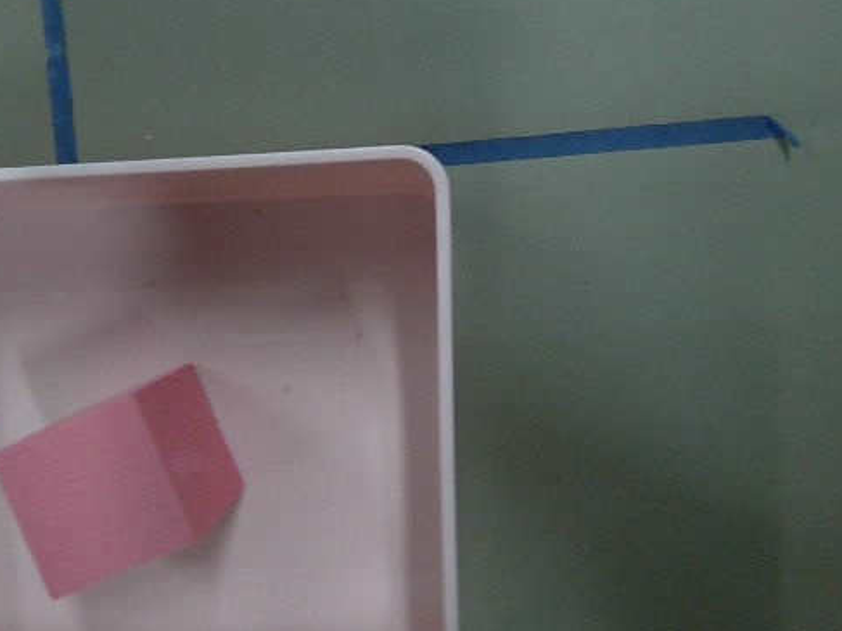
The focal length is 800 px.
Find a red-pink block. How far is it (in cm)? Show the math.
Position in the image: (118, 484)
Edge pixels: (90, 408), (154, 558)
Size in pixels = sqrt((154 - 90)**2 + (558 - 408)**2) = 163 px
Actual size ~ 6.1 cm
Distance = focal length * actual size / size in pixels = 800 * 6.1 / 163 = 29.9 cm
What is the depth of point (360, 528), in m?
0.356
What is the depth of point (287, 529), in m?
0.359
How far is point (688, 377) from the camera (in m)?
0.342
